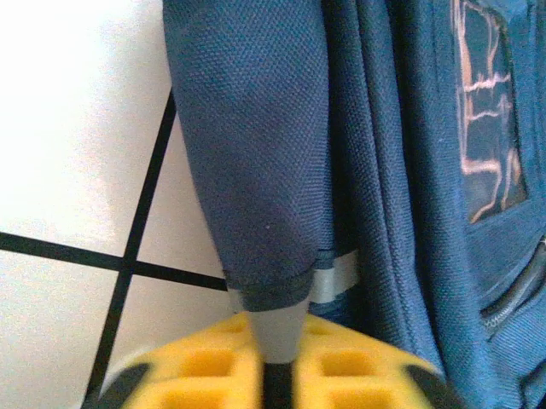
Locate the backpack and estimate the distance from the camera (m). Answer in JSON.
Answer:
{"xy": [384, 169], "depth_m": 0.100}

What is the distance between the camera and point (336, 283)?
10.2 cm

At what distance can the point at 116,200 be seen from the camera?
0.314ft

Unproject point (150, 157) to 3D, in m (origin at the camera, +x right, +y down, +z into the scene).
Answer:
(-0.037, -0.015, 0.103)

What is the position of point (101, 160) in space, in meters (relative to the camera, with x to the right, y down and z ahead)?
(-0.048, -0.013, 0.095)

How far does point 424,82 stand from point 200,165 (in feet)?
0.30

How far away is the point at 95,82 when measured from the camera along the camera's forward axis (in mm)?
96

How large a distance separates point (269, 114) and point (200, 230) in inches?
2.07

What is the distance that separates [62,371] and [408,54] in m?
0.14

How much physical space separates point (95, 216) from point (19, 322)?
0.03 meters

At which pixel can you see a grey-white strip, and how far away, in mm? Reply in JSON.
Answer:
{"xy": [278, 324], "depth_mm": 70}

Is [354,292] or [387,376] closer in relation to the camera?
[387,376]

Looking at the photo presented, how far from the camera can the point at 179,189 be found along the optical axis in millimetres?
107

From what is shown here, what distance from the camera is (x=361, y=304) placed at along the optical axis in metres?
0.11

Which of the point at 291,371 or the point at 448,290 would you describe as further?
the point at 448,290

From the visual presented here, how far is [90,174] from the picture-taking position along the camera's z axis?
0.09 meters

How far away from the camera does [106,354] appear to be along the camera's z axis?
3.51 inches

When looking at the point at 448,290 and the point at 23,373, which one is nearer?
the point at 23,373

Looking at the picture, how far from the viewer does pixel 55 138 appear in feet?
0.29

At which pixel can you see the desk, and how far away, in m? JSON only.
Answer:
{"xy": [77, 128], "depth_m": 0.092}
